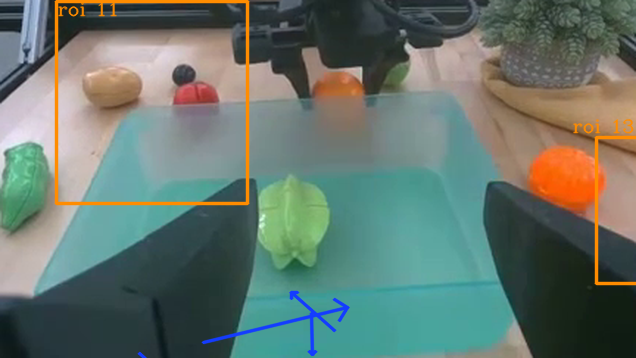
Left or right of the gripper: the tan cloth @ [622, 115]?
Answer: Right.
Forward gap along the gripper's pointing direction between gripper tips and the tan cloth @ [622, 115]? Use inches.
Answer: ~12.1 inches.
